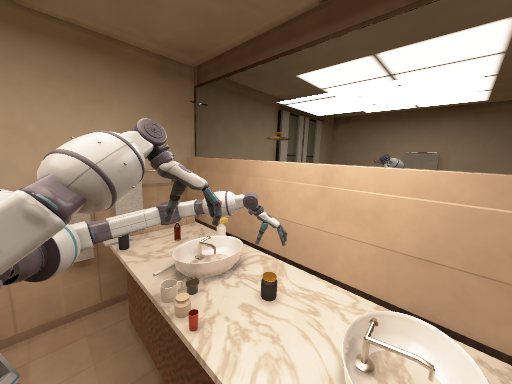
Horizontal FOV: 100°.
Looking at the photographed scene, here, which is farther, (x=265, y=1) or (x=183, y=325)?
(x=265, y=1)

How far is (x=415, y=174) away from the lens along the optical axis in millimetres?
1050

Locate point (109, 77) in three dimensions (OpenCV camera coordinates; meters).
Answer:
(-1.394, -1.089, 2.030)

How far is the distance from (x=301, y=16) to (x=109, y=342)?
3.06 metres

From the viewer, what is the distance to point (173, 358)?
54.38 inches

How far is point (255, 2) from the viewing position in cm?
147.0

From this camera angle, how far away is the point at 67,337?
6.230 ft

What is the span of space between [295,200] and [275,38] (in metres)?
1.31

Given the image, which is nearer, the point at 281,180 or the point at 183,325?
the point at 183,325

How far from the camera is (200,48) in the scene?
2141 mm

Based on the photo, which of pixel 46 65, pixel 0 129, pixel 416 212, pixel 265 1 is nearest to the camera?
pixel 416 212

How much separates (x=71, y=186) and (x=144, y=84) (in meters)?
2.36

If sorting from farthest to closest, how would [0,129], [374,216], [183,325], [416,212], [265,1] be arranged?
[0,129]
[265,1]
[374,216]
[416,212]
[183,325]

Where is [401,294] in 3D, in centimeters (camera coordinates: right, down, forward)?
(77.7, 54.7, 113.9)

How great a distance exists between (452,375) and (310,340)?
0.49 m

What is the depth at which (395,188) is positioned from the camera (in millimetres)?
1114

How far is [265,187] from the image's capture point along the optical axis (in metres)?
1.75

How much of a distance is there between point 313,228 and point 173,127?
201.3cm

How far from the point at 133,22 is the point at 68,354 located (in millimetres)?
2771

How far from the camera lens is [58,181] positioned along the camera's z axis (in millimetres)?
355

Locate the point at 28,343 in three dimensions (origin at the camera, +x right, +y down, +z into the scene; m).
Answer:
(-1.947, 1.297, 1.826)

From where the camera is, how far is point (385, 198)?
1150 mm

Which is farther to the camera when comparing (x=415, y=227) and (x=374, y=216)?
(x=374, y=216)
